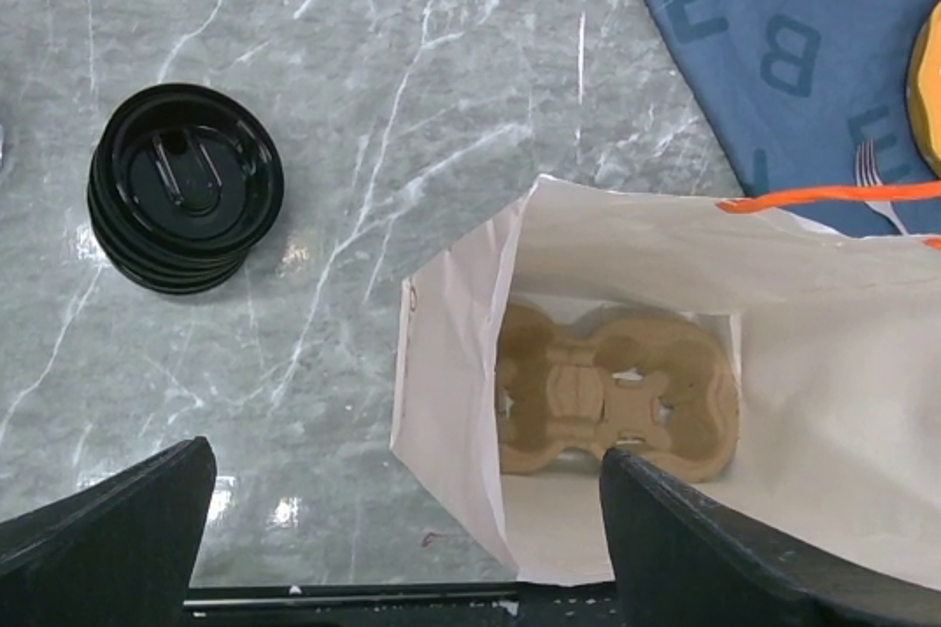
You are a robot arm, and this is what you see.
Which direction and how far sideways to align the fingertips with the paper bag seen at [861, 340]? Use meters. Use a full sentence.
For the fingers to line up with the paper bag, the hand should shift 0.21 m right.
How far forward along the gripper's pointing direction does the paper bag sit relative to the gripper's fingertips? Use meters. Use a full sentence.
The paper bag lies ahead of the gripper tips, along the gripper axis, by 0.15 m.
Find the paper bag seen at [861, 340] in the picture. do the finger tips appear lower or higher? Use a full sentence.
In the picture, the finger tips appear lower than the paper bag seen at [861, 340].
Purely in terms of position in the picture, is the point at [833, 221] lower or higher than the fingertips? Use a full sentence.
The point at [833, 221] is higher in the picture.
